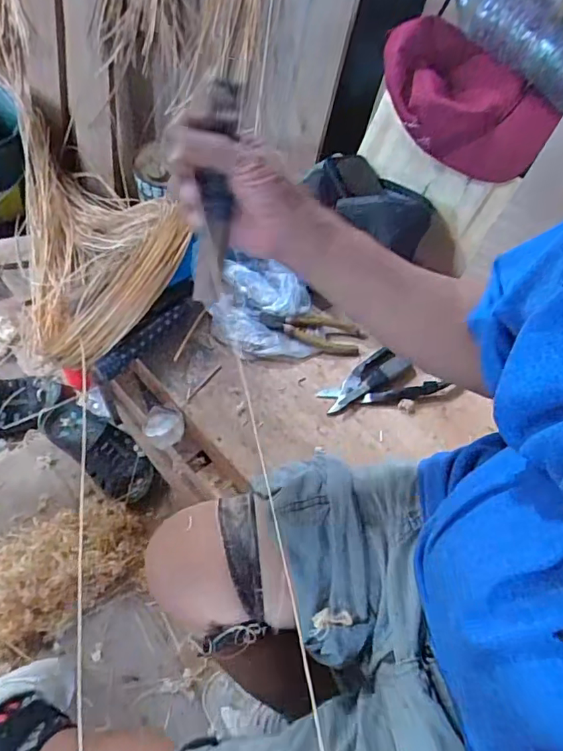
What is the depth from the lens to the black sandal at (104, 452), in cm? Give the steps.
Edge pixels: (57, 407), (147, 494)
True span across the view ≈ 22.3 cm
Apparent span = √((147 − 57)² + (494 − 407)²) = 125 px
Focal length ≈ 510 px
Depth = focal length × true span ÷ apparent span = 510 × 22.3 ÷ 125 = 91.0 cm
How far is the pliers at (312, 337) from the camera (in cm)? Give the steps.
Edge pixels: (260, 315), (359, 352)
True span across the view ≈ 15.4 cm
Apparent span = √((359 − 260)² + (352 − 315)²) = 106 px
Depth = focal length × true span ÷ apparent span = 510 × 15.4 ÷ 106 = 74.1 cm
